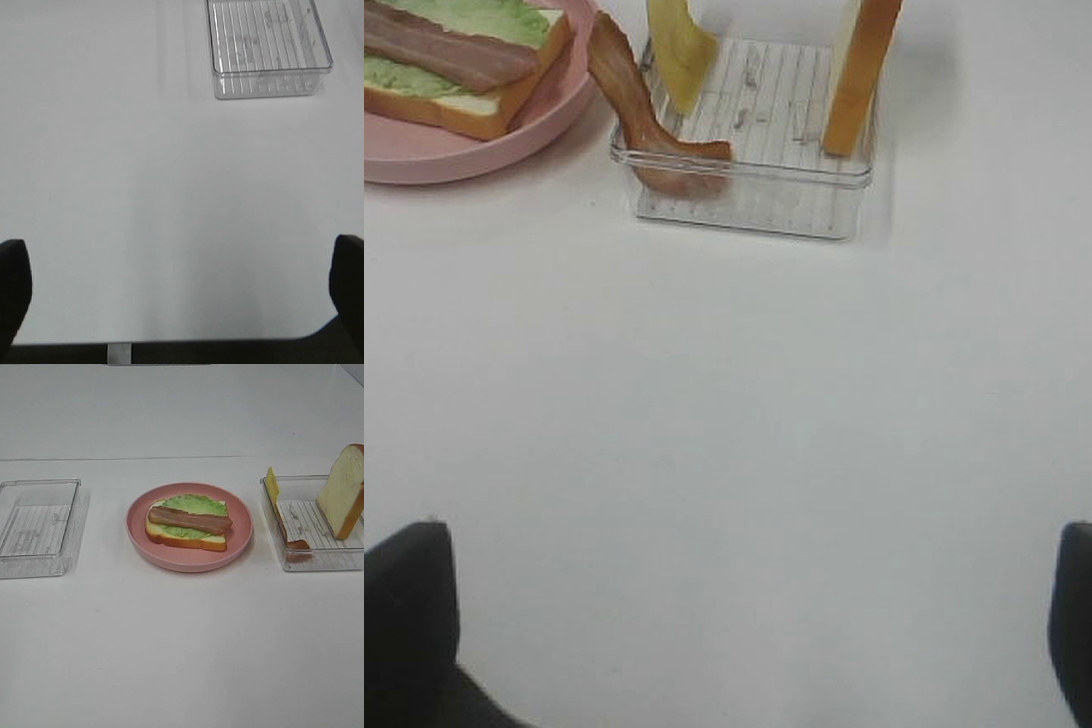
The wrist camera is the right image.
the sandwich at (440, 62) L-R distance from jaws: left 167 mm
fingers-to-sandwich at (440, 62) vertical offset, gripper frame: up 61 mm
